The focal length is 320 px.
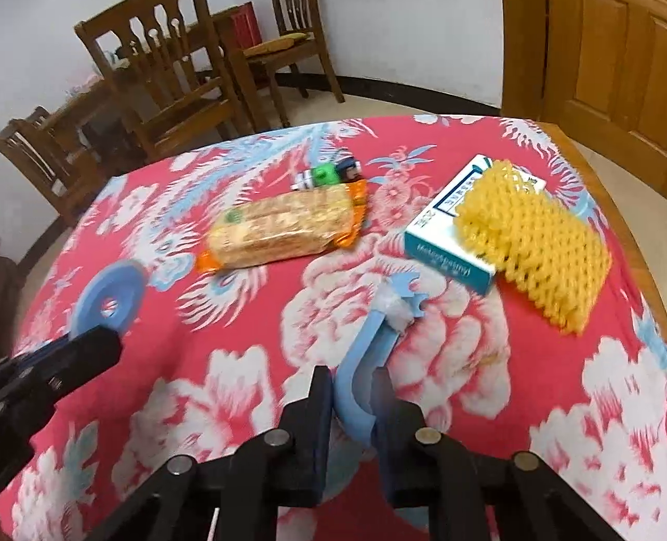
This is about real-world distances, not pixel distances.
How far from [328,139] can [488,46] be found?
1181 mm

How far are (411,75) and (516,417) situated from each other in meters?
1.62

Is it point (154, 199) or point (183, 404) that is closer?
point (183, 404)

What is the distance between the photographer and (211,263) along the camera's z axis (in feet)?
0.60

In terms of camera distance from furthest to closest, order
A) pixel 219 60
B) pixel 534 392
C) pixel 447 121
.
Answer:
pixel 219 60 → pixel 447 121 → pixel 534 392

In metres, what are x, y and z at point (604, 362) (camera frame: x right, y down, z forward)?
(0.126, 0.040, 0.104)

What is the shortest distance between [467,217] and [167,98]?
1072 mm

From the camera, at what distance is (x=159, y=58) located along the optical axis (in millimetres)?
715

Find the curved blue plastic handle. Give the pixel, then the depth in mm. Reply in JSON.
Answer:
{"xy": [362, 361], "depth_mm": 119}

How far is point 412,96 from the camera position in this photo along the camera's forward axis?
4.629 ft

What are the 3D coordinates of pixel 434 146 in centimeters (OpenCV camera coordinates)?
(7.9, -10.0, 23.3)

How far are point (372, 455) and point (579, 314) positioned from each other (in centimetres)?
10.9

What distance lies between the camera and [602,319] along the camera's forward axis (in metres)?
0.12

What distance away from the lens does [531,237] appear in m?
0.12

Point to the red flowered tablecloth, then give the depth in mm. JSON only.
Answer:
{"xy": [484, 418], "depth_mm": 108}

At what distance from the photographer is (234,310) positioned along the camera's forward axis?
17.3cm

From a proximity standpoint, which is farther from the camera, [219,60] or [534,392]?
[219,60]

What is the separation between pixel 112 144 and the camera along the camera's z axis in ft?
3.87

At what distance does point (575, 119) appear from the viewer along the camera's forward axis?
98.7cm
